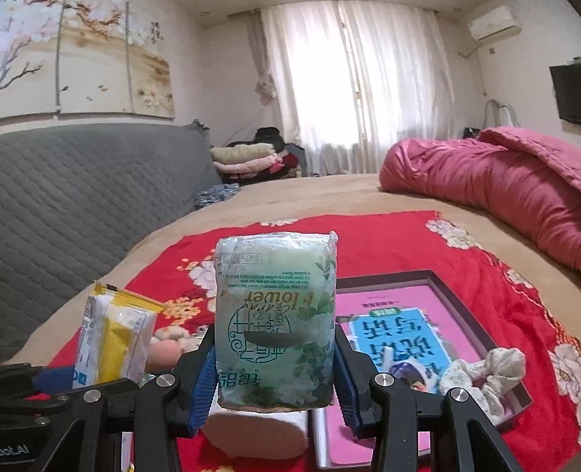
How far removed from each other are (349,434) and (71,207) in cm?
93.5

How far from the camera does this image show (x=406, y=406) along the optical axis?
0.06 meters

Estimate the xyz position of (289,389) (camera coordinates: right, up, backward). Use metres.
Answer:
(0.000, -0.059, -0.088)

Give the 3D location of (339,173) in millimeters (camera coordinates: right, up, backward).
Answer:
(562, 723, -2889)

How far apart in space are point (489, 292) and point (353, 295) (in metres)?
0.25

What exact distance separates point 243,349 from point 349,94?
9.909ft

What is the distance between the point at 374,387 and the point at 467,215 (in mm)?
927

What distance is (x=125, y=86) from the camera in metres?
1.16

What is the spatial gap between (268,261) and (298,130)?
284.5 cm

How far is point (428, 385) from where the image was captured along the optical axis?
0.20m

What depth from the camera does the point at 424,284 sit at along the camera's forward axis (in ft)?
1.34

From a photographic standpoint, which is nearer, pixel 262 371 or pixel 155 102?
pixel 262 371

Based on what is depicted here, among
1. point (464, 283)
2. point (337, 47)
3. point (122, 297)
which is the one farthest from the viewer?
point (337, 47)

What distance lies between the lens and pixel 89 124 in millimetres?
792

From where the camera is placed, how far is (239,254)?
0.327ft

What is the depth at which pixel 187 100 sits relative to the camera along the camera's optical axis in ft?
6.75

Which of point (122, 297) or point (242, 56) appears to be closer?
point (122, 297)

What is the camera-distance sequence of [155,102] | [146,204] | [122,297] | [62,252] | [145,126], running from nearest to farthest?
[122,297] < [62,252] < [146,204] < [145,126] < [155,102]

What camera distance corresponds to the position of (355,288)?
0.42 meters

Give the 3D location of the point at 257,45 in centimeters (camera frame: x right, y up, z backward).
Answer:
(-34.4, 227.6, -245.2)

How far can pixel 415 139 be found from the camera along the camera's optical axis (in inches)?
44.67

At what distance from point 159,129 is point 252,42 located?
2.03 m

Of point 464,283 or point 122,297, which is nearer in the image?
point 122,297
